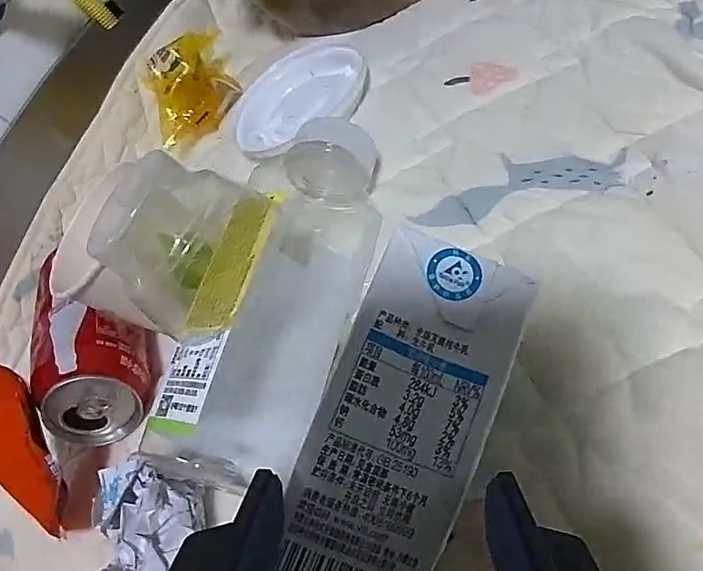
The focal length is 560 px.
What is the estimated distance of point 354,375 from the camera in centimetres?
13.1

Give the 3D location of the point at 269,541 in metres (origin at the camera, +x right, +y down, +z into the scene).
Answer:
(-0.016, 0.048, 0.098)

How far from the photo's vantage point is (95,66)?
406 mm

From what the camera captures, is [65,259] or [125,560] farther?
[65,259]

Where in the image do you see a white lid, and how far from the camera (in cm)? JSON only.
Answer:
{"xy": [301, 96], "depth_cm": 34.9}

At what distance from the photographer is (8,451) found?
0.721 ft

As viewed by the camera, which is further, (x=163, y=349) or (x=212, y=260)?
(x=163, y=349)

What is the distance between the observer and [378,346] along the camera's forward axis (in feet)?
0.437

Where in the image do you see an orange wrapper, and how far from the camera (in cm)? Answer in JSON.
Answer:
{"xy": [11, 446], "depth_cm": 22.0}

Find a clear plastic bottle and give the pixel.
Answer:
(283, 346)

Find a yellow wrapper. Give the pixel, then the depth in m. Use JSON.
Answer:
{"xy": [193, 92], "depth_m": 0.376}

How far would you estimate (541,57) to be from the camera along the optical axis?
25.6cm

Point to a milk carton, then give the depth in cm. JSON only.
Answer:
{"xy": [401, 418], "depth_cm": 12.7}

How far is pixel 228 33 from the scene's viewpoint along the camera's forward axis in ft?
1.522

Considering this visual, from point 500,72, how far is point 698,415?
195mm

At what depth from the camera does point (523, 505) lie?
0.097 meters

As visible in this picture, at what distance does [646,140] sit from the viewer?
0.200 meters

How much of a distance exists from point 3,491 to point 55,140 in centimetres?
26.8

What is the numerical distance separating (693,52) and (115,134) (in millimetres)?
404

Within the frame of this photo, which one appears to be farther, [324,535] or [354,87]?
[354,87]

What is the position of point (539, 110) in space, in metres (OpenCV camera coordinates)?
(0.085, -0.082, 0.238)

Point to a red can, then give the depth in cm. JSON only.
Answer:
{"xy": [93, 373], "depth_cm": 24.1}

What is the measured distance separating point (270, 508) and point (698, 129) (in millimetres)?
208
